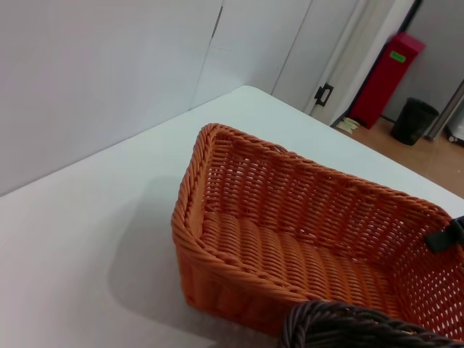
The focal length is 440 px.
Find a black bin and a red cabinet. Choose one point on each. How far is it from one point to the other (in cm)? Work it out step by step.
Black bin: pixel (413, 119), depth ≈ 330.4 cm
Red cabinet: pixel (388, 77), depth ≈ 319.5 cm
Offset across the image ≈ 37.1 cm
Depth offset = 330.4 − 319.5 = 10.9 cm
Total distance = √(offset across the image² + depth offset²) = √(37.1² + 10.9²) = 38.7 cm
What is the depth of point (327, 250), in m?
0.489
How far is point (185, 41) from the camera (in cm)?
57.0
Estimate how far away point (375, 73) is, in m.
3.215
